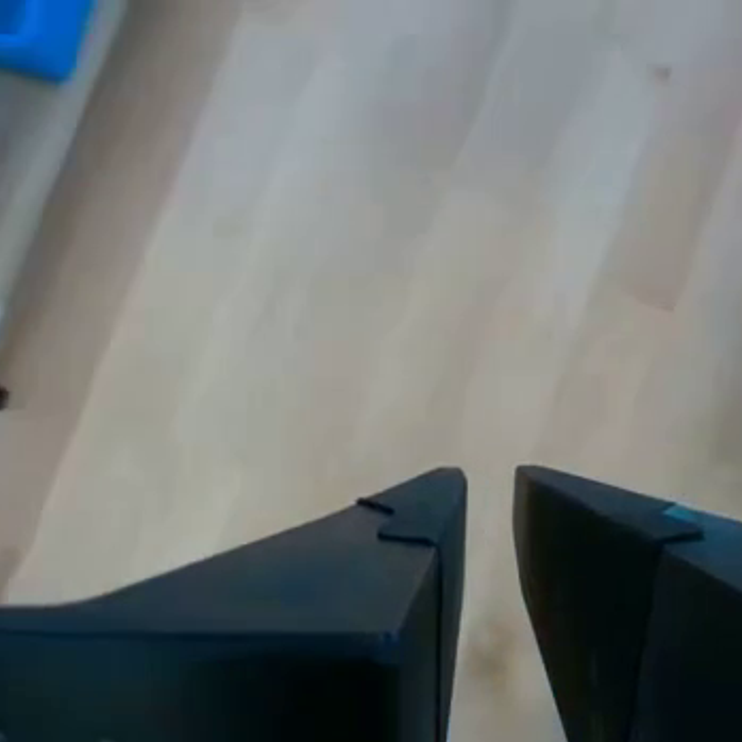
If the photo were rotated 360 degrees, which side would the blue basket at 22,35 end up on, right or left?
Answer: left
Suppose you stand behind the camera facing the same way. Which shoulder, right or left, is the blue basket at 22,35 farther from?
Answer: right
